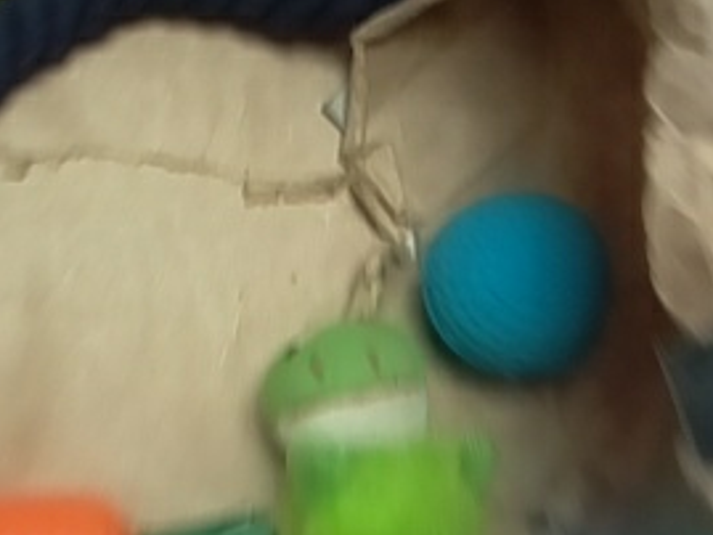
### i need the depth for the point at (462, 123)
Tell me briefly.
The range from the camera to the point at (462, 123) is 23.2 cm.

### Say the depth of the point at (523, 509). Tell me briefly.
Along the camera's viewing axis, the point at (523, 509) is 21.4 cm out.

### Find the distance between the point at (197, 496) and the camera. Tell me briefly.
The point at (197, 496) has a depth from the camera of 20.3 cm.

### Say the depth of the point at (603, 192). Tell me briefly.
The camera is separated from the point at (603, 192) by 22.4 cm.

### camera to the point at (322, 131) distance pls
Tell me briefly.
The point at (322, 131) sits 22.6 cm from the camera.

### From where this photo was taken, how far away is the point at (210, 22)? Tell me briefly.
From where the picture was taken, the point at (210, 22) is about 22.4 cm away.

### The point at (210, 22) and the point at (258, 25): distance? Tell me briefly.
The straight-line distance between the point at (210, 22) and the point at (258, 25) is 1.2 cm.

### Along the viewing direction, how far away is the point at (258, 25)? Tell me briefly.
Relative to the camera, the point at (258, 25) sits at a depth of 22.6 cm.

